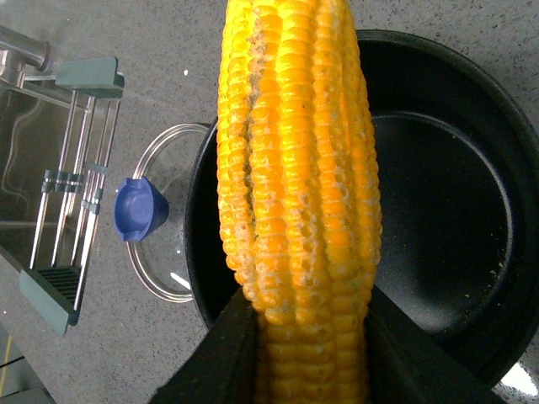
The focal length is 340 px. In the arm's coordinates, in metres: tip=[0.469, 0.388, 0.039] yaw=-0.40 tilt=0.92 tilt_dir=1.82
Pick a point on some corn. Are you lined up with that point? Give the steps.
Corn: at (294, 167)
Going straight down, the gripper lands at: (416, 273)
Error right in the image ≈ 0.014 m (measured in the arm's xy plane; from this camera angle, the point appears left of the landing spot)
Error up in the image ≈ 0.026 m
Image right, in the arm's axes = (cos(yaw), sin(yaw)) = (cos(-0.40), sin(-0.40)) = (0.921, -0.389)
Image up, in the arm's axes = (-sin(yaw), cos(yaw)) = (0.389, 0.921)
Move = error right × image right + error up × image up = 0.014 × (0.921, -0.389) + 0.026 × (0.389, 0.921) = (0.023, 0.018) m
Target = tip + move = (0.469, 0.388) + (0.023, 0.018) = (0.492, 0.406) m
Length of the move = √(0.023² + 0.018²) = 0.029 m
Lined up (within 0.02 m)? 0.029 ≥ 0.02, so no
